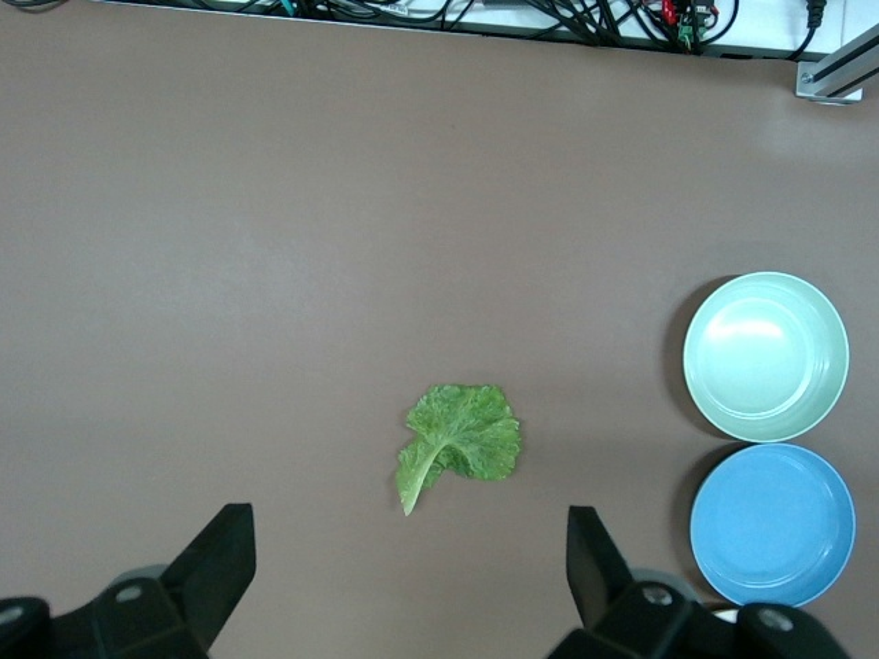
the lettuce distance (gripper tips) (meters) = 0.449
